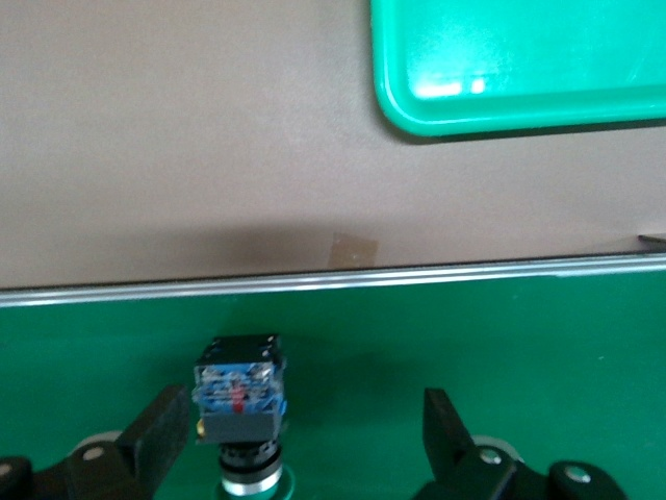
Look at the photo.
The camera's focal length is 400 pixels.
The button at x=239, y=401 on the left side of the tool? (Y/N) Y.
